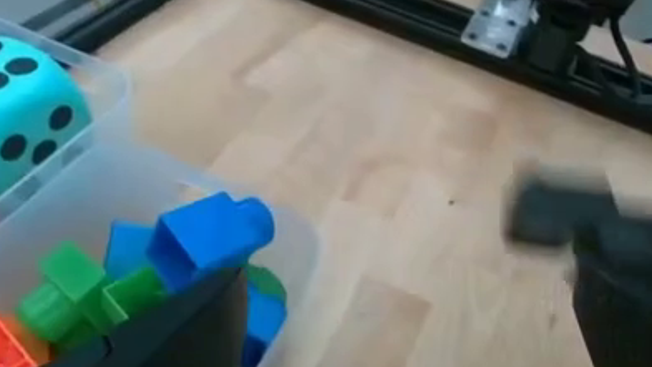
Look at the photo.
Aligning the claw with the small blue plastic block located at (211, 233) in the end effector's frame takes 8 centimeters left and 5 centimeters down.
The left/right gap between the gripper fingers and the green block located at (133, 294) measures 12 centimeters left.
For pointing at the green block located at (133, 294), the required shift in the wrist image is down.
